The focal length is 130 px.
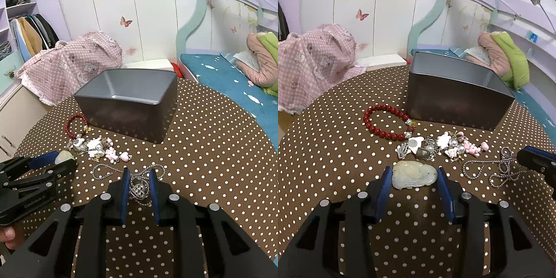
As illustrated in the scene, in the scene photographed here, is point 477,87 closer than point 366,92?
Yes

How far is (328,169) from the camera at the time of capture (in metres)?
0.12

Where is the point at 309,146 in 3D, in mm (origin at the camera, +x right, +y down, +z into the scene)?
(-139, 10, 128)

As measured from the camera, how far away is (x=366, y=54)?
1.08 metres

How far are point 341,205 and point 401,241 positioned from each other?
0.205 feet

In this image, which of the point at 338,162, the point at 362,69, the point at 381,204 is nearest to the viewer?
the point at 381,204

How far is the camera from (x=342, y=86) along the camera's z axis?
0.694ft

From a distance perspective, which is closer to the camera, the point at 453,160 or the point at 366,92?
the point at 453,160

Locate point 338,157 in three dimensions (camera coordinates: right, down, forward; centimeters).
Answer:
(-8.8, 2.1, 12.8)

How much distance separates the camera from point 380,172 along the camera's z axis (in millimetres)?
126

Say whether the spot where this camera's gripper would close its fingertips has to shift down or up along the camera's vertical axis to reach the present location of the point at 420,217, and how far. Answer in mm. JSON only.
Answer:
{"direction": "down", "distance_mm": 38}

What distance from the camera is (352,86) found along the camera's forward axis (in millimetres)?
214

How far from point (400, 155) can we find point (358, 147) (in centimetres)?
4.9

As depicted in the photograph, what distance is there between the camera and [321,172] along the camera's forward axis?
0.11 m

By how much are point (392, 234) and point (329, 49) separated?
0.91m

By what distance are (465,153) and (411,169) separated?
0.236 feet

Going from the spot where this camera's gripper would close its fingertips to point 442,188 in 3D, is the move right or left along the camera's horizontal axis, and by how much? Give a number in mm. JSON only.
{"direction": "right", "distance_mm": 23}

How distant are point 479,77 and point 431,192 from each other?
0.21m

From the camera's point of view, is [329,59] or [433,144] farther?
[329,59]

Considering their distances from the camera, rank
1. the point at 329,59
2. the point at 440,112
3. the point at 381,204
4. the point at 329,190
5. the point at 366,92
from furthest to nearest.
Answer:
the point at 329,59 > the point at 366,92 > the point at 440,112 > the point at 329,190 > the point at 381,204

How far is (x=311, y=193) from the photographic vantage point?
0.10m

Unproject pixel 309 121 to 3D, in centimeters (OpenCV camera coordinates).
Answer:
(-16.8, -2.8, 15.3)

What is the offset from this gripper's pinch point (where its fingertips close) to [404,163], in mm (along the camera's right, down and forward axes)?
(-10, -9, -3)

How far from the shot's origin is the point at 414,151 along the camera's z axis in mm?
141

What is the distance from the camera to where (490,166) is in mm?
144

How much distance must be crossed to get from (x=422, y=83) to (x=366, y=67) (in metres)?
1.08

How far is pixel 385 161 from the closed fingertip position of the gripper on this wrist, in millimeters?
32
